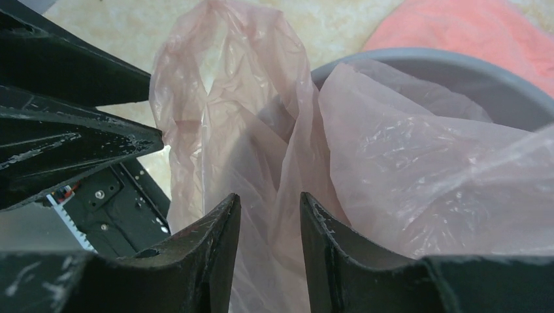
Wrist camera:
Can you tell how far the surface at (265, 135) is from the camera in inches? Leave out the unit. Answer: 6.8
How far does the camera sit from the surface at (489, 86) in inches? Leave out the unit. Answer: 7.2
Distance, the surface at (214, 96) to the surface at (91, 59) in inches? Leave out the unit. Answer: 2.6
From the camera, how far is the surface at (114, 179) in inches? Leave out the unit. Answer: 18.2
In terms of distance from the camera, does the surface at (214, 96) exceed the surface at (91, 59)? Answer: yes
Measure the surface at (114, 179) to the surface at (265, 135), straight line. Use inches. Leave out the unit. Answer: 15.5
